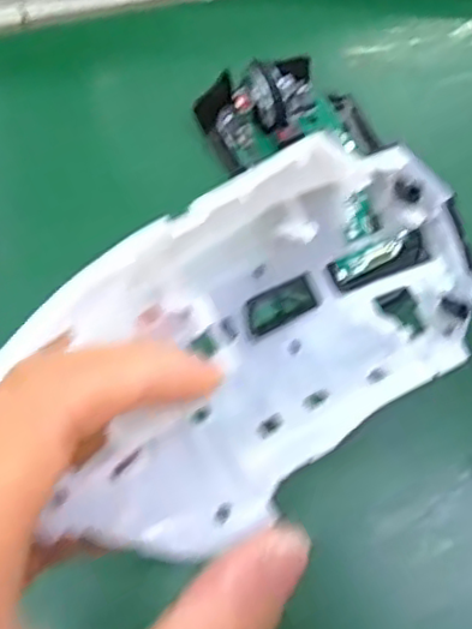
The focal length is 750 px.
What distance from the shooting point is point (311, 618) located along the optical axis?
29.4cm

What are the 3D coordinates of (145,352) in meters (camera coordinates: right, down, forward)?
(-0.017, 0.007, 0.150)

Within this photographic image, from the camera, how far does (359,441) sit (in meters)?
0.313

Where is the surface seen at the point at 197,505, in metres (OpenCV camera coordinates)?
(-0.008, 0.042, 0.170)

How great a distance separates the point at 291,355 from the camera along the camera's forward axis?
19.2 centimetres

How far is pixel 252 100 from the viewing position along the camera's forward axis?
29.9 centimetres

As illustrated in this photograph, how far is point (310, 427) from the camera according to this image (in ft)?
0.569

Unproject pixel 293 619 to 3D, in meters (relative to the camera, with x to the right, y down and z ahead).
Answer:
(0.023, 0.116, 0.293)

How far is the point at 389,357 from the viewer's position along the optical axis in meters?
0.183

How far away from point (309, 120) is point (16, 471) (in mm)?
219

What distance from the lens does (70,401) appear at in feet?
0.457

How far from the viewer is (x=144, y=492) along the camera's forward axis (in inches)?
6.70

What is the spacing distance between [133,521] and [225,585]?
0.081ft

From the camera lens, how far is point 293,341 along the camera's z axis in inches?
7.60
